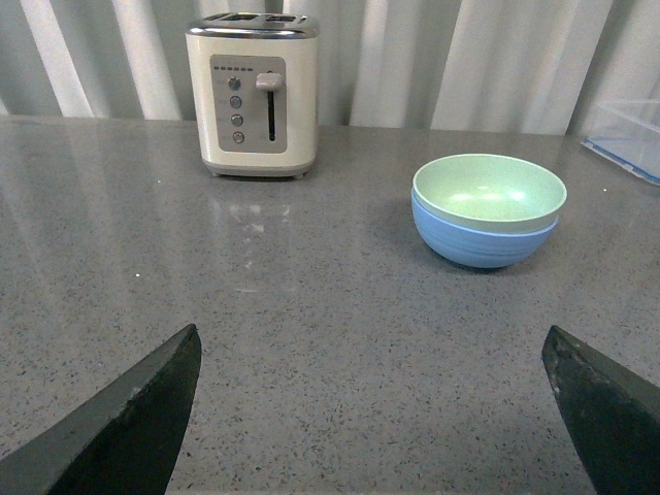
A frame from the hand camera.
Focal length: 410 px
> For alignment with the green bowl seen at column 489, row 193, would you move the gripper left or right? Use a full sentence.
With respect to the fingers, the green bowl seen at column 489, row 193 is located on the right.
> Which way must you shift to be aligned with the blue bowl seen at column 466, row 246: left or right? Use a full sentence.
The blue bowl seen at column 466, row 246 lies to the gripper's right.
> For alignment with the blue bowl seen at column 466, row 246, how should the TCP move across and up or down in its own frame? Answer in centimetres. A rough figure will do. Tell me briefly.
You'd move 11 cm to the right and 10 cm down.
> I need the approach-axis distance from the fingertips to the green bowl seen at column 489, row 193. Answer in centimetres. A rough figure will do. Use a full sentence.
The fingertips would draw even with the green bowl seen at column 489, row 193 after a forward move of 34 cm.
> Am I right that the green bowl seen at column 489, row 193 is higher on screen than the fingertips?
Yes.
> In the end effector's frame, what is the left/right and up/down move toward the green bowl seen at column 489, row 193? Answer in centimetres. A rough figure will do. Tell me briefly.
It's 16 cm to the right and 10 cm down.
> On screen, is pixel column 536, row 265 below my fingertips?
No.
